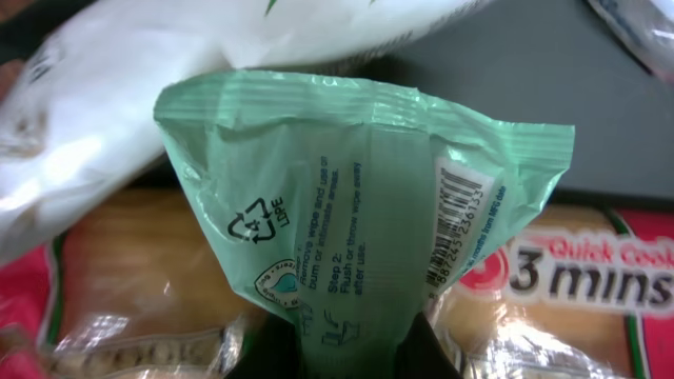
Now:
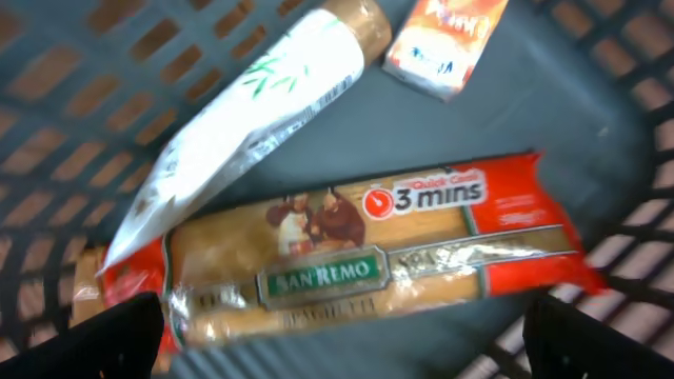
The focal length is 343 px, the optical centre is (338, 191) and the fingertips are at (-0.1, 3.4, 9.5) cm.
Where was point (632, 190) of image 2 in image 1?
out of view
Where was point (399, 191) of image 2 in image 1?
[522, 251]
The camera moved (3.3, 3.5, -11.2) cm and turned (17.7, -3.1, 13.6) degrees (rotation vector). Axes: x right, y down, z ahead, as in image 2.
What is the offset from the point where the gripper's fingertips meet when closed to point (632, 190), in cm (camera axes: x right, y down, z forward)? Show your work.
Same point in image 1: out of view, so can't triangulate
Estimated depth ~ 22.2 cm
Right of the camera ~ 19.3 cm
Down from the camera ~ -0.1 cm
From the fingertips = (right, down, depth) - fingertips = (19.3, -0.1, 22.2) - (-0.1, 3.4, 9.5) = (19.4, -3.5, 12.7) cm
Between the fingers? no
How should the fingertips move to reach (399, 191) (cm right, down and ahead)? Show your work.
Same point in image 1: (522, 251)
Lens distortion: small
Corrected for the turn = (522, 251) rotated by (-17.7, 3.1, -13.6) degrees = (588, 318)
Parallax in x = 588 - 399 = 189 px
Pixels from centre = 588 - 338 = 250 px
Depth = (focal length * move right - pixels from centre * move ahead) / parallax = (343 * 3.3 - 250 * (-11.2)) / 189 = (1131.9 - (-2800)) / 189 = 3931.9 / 189 = 20.8 cm
Right of the camera = (x - centre x) * depth / focal length = (399 - 338) * 20.8 / 343 = 3.7 cm
Down from the camera = (y - centre y) * depth / focal length = (191 - 191) * 20.8 / 343 = 0.0 cm
From the fingertips = (right, down, depth) - fingertips = (3.7, 0.0, 20.8) - (-0.1, 3.4, 9.5) = (3.8, -3.4, 11.3) cm
Between the fingers? no
